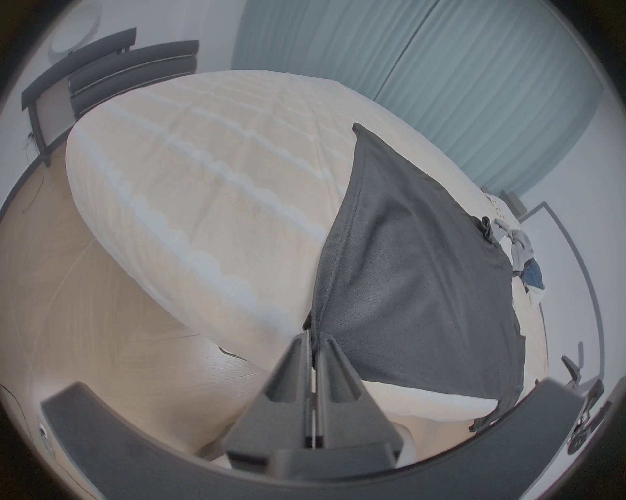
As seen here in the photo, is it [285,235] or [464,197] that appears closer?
[285,235]

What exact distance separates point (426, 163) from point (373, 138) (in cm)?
28.3

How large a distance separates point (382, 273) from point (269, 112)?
0.30 metres

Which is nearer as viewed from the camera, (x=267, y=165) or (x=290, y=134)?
(x=267, y=165)

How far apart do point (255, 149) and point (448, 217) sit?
0.32 metres

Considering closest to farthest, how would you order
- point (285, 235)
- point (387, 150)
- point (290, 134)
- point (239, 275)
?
point (239, 275) → point (285, 235) → point (290, 134) → point (387, 150)

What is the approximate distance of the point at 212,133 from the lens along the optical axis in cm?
15.9

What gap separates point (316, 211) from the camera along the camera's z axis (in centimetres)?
15.4

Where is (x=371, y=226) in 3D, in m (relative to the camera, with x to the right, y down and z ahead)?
(0.057, -0.023, 0.155)

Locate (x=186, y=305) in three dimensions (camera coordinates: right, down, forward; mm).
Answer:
(-89, 40, 100)

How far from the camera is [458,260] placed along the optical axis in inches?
7.79

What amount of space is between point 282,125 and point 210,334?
27.6cm

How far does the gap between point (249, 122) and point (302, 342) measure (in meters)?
0.27

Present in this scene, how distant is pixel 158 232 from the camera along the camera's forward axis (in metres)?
0.10

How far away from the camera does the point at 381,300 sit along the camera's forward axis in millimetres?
124

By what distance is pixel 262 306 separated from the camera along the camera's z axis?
0.10 metres

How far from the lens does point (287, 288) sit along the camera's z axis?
11.3 cm

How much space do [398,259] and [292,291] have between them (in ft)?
0.34

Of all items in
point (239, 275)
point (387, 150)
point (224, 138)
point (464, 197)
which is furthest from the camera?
point (464, 197)

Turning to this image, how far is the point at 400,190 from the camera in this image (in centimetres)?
21.4

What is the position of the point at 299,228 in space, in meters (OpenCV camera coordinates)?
(-0.010, -0.018, 0.139)

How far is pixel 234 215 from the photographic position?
123 millimetres
